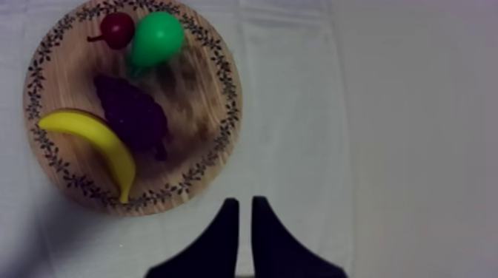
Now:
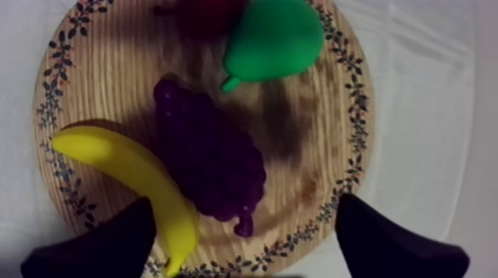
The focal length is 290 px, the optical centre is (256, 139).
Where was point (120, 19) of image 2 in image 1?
[68, 48]
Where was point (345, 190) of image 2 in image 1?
[230, 126]
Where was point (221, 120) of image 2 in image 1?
[133, 89]
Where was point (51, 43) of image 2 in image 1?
[29, 68]
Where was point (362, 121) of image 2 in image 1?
[228, 79]
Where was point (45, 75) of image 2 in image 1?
[28, 87]
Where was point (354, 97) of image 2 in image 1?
[219, 65]
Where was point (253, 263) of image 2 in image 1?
[178, 188]
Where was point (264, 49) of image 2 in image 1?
[148, 45]
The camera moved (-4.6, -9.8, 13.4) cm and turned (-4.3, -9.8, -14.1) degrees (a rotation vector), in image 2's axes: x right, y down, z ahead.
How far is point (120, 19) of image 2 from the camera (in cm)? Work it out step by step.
In image 1: (68, 48)
Lens distortion: too large to triangulate
Estimated depth ~ 19.0 cm
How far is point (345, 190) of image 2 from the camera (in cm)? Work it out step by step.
In image 1: (230, 126)
Lens distortion: small
With the camera's turn undone = (230, 126) rotated by (4.3, 9.8, 14.1) degrees = (286, 104)
Disparity in y = 104 - 190 = -86 px
Pixels from centre = 104 - 139 = -35 px
Depth = (focal length * move down - pixels from centre * move ahead) / disparity = (290 * (-9.8) - (-35) * 13.4) / (-86) = (-2842 - (-469)) / (-86) = -2373 / (-86) = 27.6 cm
